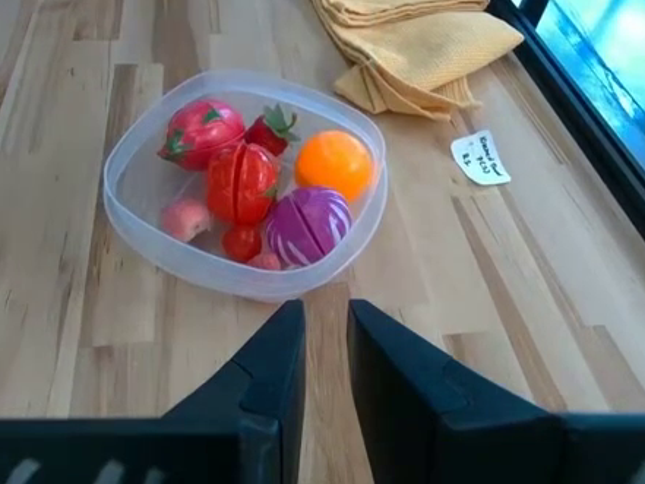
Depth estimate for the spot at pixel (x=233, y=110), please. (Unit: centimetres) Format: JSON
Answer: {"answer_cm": 34.9}
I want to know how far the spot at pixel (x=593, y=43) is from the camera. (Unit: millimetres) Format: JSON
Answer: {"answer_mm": 2748}
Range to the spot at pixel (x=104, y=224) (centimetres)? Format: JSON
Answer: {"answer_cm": 32.3}
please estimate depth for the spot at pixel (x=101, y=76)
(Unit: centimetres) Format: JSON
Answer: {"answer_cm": 41.8}
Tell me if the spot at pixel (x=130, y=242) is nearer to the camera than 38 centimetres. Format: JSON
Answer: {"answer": true}
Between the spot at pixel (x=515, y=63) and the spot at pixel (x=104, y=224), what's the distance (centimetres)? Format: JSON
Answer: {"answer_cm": 44.2}
